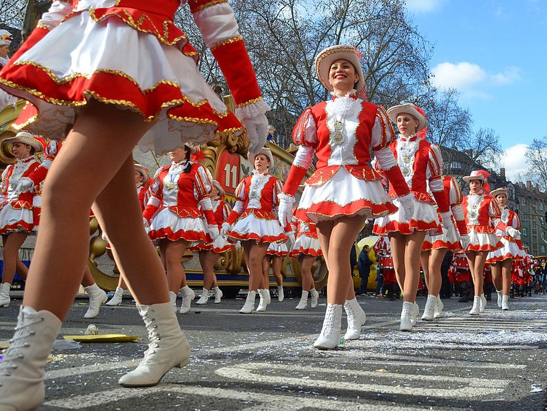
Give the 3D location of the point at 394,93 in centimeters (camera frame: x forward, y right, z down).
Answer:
(2884, 576, -535)

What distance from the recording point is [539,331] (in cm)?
617

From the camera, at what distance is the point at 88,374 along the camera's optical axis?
9.17 feet

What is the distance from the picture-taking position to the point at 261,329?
229 inches

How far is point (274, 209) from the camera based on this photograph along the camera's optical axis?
9.71 meters

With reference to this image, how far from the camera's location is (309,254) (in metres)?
11.3

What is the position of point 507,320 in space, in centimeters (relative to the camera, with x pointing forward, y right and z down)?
(810, 314, 154)

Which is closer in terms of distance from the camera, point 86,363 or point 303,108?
point 86,363

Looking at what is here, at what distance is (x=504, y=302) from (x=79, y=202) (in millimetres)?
10467

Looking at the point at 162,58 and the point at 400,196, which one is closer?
the point at 162,58

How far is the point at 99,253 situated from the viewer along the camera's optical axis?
10756 mm

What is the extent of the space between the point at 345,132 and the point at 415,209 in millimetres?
1998

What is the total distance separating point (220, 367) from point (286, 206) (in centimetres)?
205

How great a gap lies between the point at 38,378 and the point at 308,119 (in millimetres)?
3644

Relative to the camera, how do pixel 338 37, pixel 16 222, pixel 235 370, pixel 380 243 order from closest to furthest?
1. pixel 235 370
2. pixel 16 222
3. pixel 380 243
4. pixel 338 37

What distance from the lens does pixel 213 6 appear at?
2.53 metres

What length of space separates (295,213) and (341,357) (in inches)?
55.3

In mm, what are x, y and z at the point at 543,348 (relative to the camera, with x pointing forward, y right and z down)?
(4581, 2039, 1080)

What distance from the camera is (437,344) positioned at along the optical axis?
15.7ft

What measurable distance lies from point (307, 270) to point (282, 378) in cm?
843

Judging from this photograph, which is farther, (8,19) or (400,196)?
(8,19)

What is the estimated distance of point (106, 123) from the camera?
2092mm

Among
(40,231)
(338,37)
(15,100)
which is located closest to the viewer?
(40,231)
